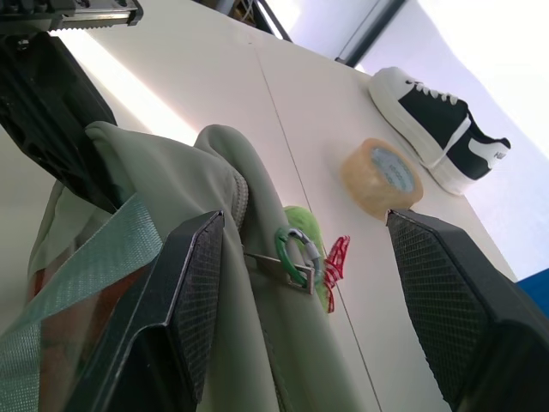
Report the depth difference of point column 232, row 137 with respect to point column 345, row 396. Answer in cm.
About 5 centimetres.
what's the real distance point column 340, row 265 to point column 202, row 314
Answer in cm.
About 27 centimetres.
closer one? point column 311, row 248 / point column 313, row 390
Point column 313, row 390.
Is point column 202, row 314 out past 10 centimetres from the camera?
No.
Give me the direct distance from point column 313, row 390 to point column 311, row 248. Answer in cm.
About 4 centimetres.
